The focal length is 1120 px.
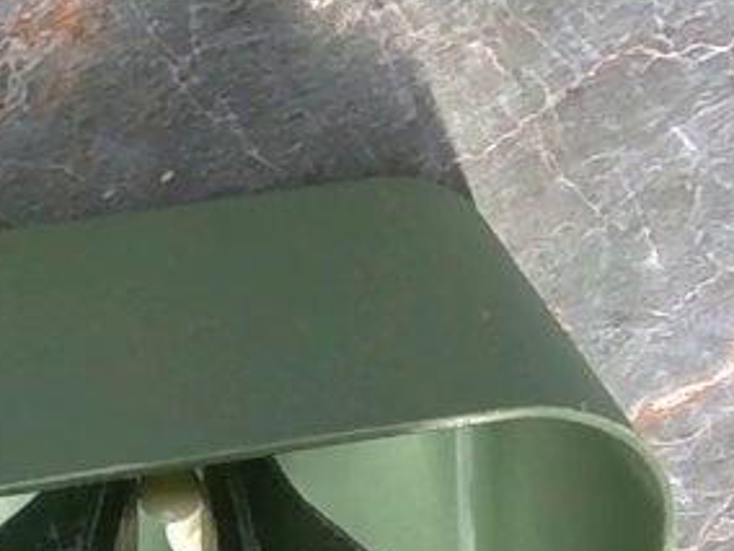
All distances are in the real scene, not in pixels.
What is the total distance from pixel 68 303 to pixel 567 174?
0.070m

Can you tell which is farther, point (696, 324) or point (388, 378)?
point (696, 324)

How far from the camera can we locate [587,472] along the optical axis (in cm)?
12.5

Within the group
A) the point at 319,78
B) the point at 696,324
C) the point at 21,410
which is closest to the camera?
the point at 21,410

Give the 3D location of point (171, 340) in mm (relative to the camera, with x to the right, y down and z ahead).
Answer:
(-20, 7, 111)

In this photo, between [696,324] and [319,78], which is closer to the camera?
[319,78]

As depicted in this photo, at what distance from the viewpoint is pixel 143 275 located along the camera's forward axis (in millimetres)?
125

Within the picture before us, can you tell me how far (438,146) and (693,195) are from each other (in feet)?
0.120

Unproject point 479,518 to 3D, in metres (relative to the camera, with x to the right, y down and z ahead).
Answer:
(0.016, 0.037, 0.174)

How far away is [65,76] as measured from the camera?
0.136 metres

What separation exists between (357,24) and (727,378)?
0.079 metres

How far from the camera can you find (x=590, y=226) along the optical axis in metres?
0.159

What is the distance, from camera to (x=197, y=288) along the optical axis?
12.1cm

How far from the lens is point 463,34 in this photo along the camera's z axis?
143 mm

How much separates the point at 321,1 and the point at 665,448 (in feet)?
0.291

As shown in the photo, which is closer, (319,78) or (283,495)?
(283,495)

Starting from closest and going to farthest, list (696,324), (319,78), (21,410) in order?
(21,410) → (319,78) → (696,324)

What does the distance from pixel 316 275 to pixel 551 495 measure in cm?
4.4

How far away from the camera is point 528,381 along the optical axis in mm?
101

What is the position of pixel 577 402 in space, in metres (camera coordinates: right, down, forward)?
(0.017, 0.011, 0.099)

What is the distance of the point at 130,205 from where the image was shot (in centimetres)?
14.5

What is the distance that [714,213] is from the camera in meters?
0.161
